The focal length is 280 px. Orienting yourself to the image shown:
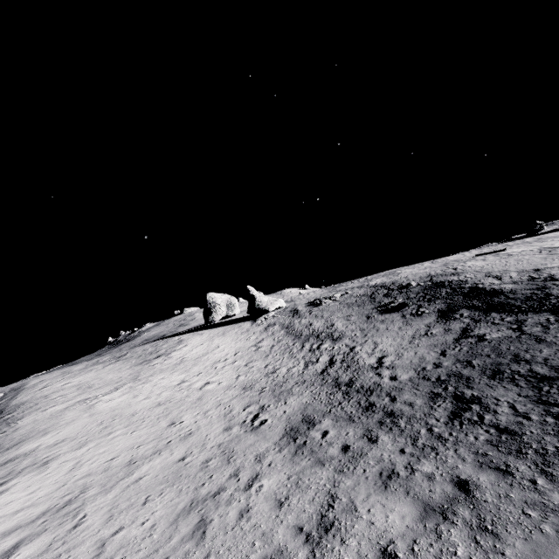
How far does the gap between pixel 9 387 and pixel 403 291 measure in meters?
55.2

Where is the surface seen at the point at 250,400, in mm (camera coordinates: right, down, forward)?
(-2032, 8399, 19406)

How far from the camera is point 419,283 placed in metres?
38.6

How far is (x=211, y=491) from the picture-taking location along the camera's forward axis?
951 centimetres

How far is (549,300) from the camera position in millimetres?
19812

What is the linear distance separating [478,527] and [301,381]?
1595cm

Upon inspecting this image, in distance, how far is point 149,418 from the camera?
19094 millimetres

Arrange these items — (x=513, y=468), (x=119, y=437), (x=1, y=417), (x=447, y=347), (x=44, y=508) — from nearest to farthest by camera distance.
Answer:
1. (x=513, y=468)
2. (x=44, y=508)
3. (x=119, y=437)
4. (x=447, y=347)
5. (x=1, y=417)

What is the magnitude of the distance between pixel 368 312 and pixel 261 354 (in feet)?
47.3

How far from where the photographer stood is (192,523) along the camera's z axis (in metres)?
7.98

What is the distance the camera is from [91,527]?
8.87 meters

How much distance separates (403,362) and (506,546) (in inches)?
570

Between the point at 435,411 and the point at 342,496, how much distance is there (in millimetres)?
5668

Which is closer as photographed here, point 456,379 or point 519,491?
point 519,491

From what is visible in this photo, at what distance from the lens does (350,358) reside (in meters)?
23.1

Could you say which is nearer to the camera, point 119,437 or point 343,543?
point 343,543

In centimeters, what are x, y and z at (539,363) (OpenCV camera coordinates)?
(1129, 366, 1214)

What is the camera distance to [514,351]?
14164 mm

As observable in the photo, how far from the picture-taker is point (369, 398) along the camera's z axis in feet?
48.0

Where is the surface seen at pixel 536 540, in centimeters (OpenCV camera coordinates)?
(453, 459, 492)

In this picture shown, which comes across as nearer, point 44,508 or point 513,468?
point 513,468

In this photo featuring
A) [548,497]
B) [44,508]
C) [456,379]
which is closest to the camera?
[548,497]

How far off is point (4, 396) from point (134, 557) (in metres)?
40.5
